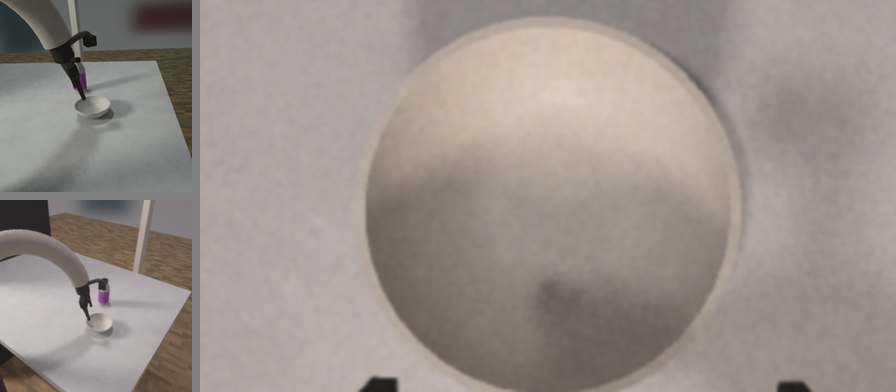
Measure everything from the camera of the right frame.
- How far is the bowl at (x=546, y=211) away from the spot at pixel (x=785, y=3)?
A: 29.6 cm
B: 17.5 cm
C: 10.4 cm
- C
- Depth of the bowl at (x=546, y=211) from the viewer?
A: 9.9 cm
B: 19.5 cm
- B
- What distance separates the spot at pixel (x=762, y=266) from the camera?
A: 30.0 cm
B: 12.2 cm
C: 7.8 cm
D: 19.1 cm
- D
- What's the distance between the spot at pixel (x=858, y=196) and the spot at pixel (x=483, y=356)?
A: 25.0 cm
B: 6.6 cm
C: 12.9 cm
D: 3.4 cm
- C
- i need the depth for the spot at pixel (x=313, y=79)
A: 29.9 cm
B: 20.8 cm
C: 43.1 cm
- B
